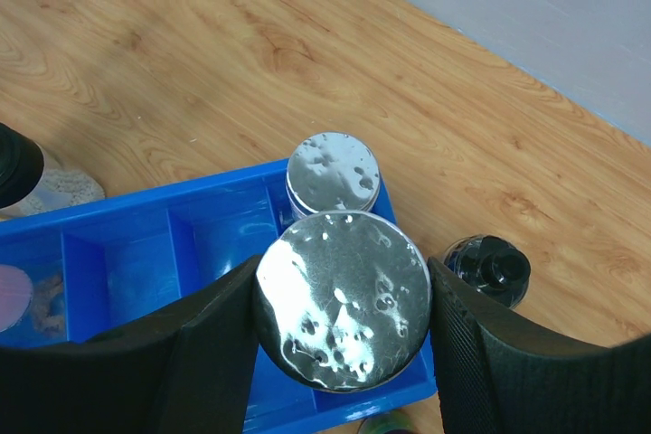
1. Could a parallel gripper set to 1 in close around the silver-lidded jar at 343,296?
Nope.
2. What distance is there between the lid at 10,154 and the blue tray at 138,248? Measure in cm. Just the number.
12.3
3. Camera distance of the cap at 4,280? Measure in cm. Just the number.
25.3
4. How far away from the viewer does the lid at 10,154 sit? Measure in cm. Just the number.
27.4
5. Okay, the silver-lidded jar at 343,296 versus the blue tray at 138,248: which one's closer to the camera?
silver-lidded jar
